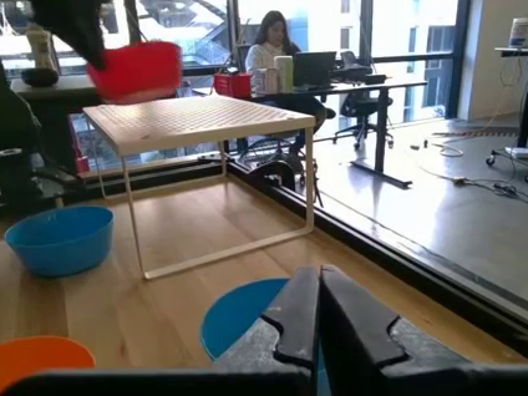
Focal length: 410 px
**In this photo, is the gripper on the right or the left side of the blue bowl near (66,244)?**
right

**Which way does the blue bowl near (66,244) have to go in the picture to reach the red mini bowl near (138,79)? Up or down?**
up

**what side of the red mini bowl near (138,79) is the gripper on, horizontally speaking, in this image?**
right

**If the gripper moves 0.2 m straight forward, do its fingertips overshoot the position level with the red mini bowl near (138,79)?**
no

